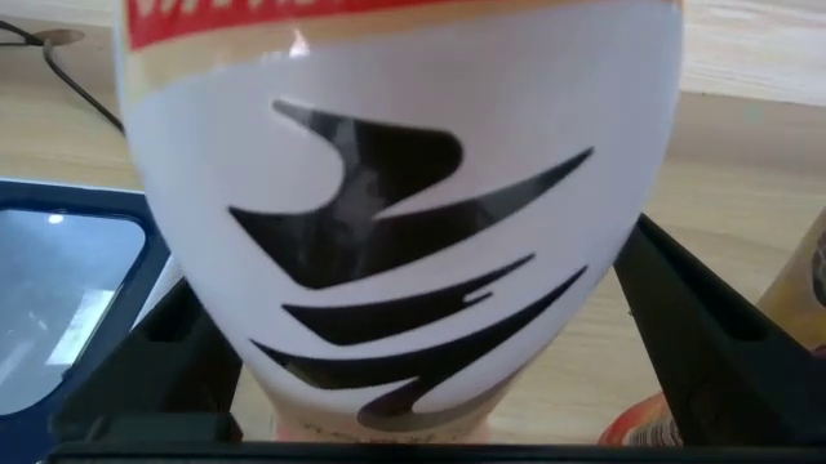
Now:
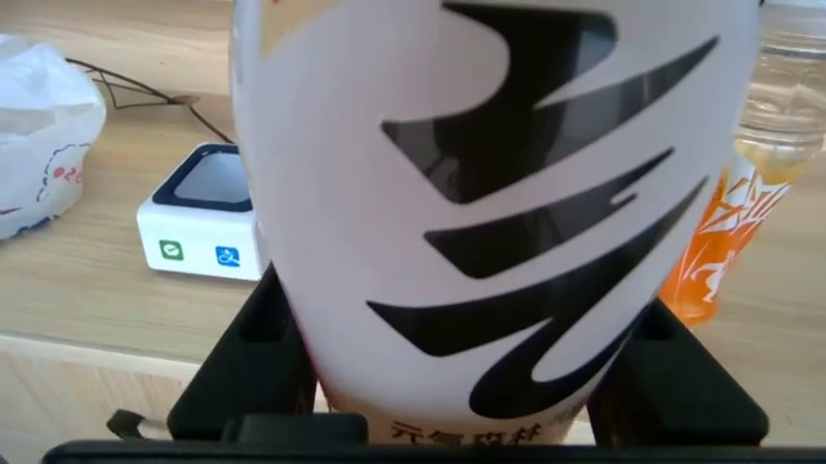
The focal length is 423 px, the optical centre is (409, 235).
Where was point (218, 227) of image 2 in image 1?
out of view
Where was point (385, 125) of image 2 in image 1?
moved
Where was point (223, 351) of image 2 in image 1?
on the gripper
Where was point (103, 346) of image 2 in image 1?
out of view
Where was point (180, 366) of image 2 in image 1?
out of view
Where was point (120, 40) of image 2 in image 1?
out of view
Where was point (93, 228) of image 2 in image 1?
out of view
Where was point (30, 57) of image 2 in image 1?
out of view
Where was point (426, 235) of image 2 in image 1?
moved
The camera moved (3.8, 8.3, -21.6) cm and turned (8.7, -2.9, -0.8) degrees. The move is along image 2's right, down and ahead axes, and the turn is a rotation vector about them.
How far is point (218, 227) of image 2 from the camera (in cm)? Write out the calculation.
Same point in image 1: out of view, so can't triangulate
Depth ≈ 28.7 cm
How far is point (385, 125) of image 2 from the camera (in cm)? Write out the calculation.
Same point in image 1: it moved, so can't triangulate
Depth ≈ 4.7 cm
